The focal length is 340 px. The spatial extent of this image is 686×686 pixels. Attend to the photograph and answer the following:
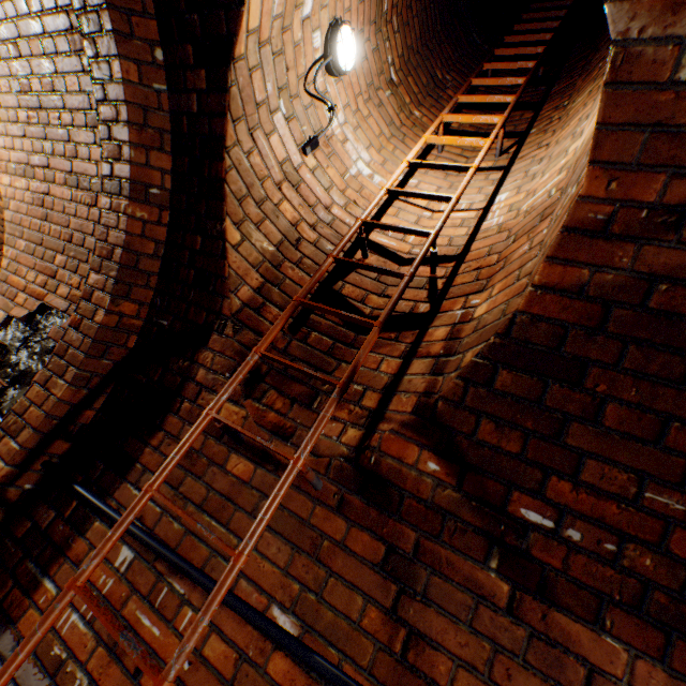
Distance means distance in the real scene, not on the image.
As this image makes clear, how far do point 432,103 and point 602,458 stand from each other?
2.99 metres

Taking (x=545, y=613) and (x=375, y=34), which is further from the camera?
(x=375, y=34)

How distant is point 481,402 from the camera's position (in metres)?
1.21

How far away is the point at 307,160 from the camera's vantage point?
2084 mm

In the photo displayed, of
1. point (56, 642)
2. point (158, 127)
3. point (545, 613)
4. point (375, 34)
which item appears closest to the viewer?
point (545, 613)

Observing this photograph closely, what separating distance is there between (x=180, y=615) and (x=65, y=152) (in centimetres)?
285

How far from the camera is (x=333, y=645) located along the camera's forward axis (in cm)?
116

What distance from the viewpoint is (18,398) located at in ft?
6.97

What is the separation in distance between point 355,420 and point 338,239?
3.80 ft

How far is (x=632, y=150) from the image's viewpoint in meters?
0.94

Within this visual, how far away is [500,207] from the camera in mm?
1980

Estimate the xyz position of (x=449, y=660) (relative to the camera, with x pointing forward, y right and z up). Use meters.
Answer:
(1.07, 0.33, -0.99)

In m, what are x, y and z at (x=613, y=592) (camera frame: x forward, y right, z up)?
(0.99, 0.78, -0.72)

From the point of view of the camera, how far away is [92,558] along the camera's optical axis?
1.08m

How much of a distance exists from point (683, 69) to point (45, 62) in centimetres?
318

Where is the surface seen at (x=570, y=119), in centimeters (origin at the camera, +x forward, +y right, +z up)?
(204, 136, 133)

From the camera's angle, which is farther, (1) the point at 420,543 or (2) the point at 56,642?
(2) the point at 56,642

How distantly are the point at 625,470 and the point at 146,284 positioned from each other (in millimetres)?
2267

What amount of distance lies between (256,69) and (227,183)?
536 mm

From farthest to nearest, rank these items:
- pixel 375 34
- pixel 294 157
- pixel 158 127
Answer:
pixel 375 34 > pixel 294 157 > pixel 158 127

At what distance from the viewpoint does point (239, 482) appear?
4.93 ft

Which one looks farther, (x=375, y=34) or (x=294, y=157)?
(x=375, y=34)

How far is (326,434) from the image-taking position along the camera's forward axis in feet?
4.84
